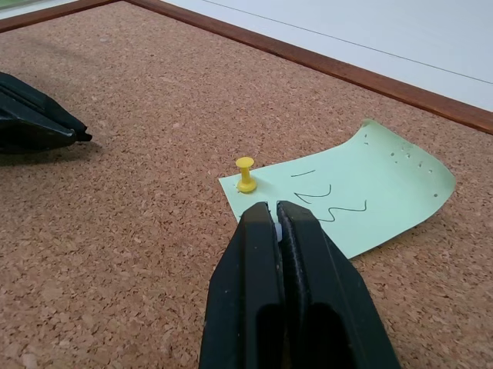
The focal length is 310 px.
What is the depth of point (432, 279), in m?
0.094
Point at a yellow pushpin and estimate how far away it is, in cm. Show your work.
Position in the image: (246, 174)
Endpoints: (245, 157), (247, 193)
Span in pixels = √((247 - 245)² + (193 - 157)²) = 36 px
Actual span ≈ 1.4 cm
Distance = focal length · actual span / span in pixels = 310 · 1.4 / 36 = 12.1 cm
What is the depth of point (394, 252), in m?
0.100
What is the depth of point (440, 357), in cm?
7.9
